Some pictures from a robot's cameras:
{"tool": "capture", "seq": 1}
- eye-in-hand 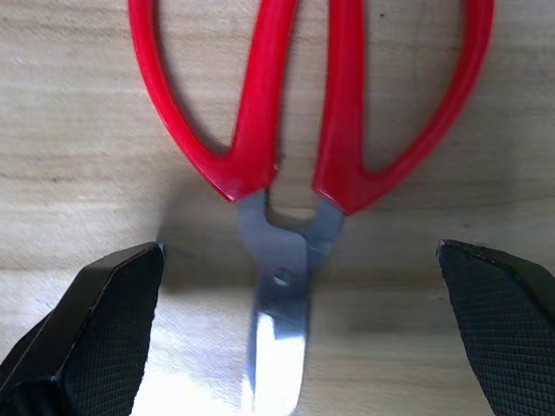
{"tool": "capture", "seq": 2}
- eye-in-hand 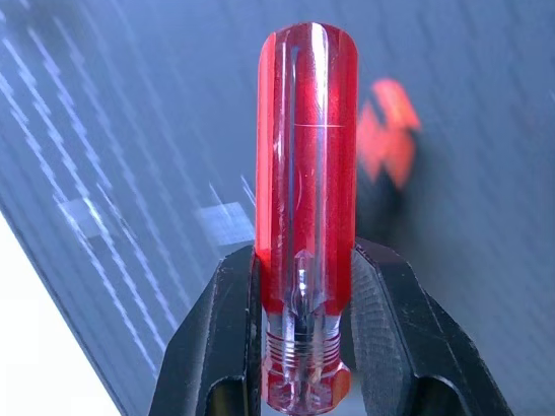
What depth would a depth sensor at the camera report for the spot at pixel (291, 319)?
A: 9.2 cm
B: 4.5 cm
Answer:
A
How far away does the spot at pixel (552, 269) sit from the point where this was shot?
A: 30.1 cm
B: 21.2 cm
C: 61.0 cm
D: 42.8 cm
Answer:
A
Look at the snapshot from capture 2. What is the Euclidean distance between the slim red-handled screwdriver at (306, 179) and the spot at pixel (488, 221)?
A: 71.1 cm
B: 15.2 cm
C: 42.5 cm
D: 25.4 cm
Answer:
D
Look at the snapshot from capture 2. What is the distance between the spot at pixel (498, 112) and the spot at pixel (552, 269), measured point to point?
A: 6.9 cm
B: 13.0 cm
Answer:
B
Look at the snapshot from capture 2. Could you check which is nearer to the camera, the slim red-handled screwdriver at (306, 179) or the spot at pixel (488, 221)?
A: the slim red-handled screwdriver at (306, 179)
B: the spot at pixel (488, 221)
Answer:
A
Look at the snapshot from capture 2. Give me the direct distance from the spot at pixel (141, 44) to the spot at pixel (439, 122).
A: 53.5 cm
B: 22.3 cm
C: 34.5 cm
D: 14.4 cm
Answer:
B
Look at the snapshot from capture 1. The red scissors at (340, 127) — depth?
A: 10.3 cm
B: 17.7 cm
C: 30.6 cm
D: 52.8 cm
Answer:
A
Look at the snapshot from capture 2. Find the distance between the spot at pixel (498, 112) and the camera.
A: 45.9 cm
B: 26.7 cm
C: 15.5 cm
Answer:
B
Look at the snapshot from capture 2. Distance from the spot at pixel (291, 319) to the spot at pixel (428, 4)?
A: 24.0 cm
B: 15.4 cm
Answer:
A
